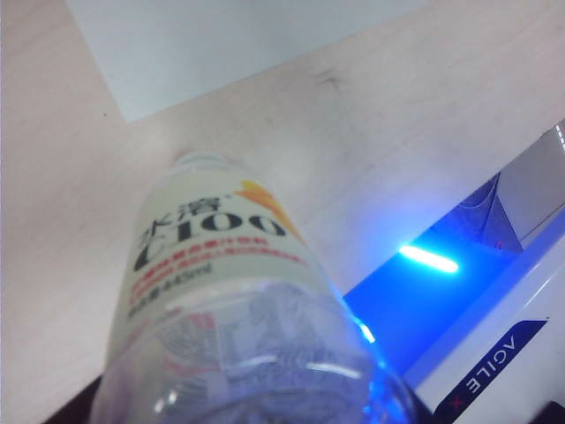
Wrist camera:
Is the surface at (110, 73) in front of the table at (423, 132), as seen from the camera?
=> Yes
Could you estimate how much farther the surface at (361, 217) is from the camera than the surface at (222, 287)?
=> About 0.192 m
Camera-wise, the surface at (531, 266) or the surface at (96, 76), which is closer?
=> The surface at (96, 76)
Distance of the surface at (333, 133) from the lens?
=> About 0.272 m
What's the range from the camera to the surface at (306, 53)?
=> About 0.255 m
